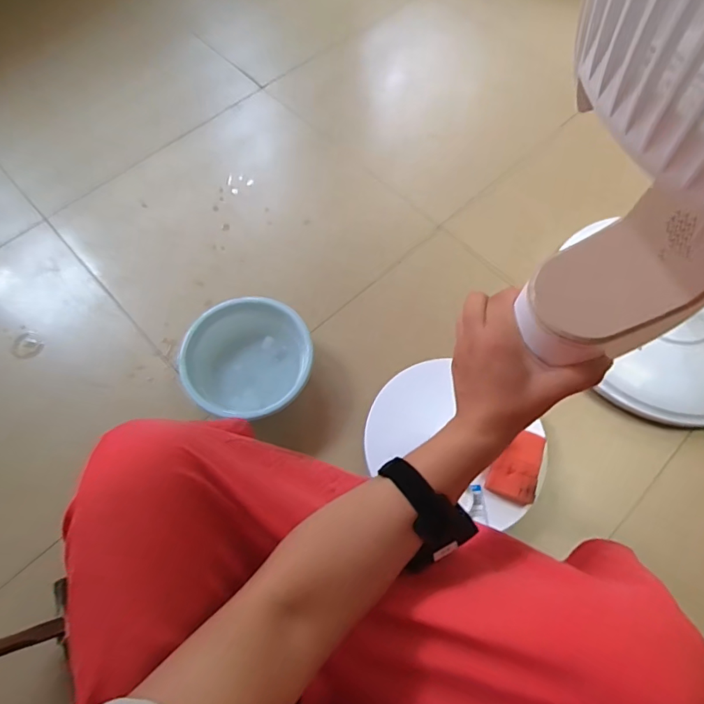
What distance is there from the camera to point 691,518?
2.572 ft

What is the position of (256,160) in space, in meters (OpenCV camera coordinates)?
(-0.225, -0.452, 1.118)

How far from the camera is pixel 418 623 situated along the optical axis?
360 mm

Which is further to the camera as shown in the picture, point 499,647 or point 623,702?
point 499,647

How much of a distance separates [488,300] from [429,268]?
543 mm

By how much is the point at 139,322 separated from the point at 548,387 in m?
0.777

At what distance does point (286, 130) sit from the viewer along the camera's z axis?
1.167 metres

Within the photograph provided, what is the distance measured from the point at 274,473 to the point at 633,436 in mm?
680

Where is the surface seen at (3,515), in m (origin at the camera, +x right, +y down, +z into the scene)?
(-0.599, 0.281, 0.817)

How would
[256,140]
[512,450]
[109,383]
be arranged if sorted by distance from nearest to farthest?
[512,450] < [109,383] < [256,140]

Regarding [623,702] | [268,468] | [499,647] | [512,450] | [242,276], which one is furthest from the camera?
[242,276]

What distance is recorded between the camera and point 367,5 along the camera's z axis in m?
1.330

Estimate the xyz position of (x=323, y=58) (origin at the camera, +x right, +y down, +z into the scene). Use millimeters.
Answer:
(-77, -785, 1268)

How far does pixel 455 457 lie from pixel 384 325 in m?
0.532

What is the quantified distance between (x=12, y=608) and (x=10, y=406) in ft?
1.047

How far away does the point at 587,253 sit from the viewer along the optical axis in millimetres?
352

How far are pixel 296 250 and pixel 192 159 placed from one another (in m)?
0.335

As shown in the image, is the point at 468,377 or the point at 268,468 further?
the point at 268,468

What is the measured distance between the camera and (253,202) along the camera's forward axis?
1064 millimetres

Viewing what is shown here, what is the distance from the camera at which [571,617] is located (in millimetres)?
322

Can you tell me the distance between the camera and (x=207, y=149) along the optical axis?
3.613ft

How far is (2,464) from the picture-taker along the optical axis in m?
0.762

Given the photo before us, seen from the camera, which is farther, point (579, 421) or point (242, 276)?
point (242, 276)
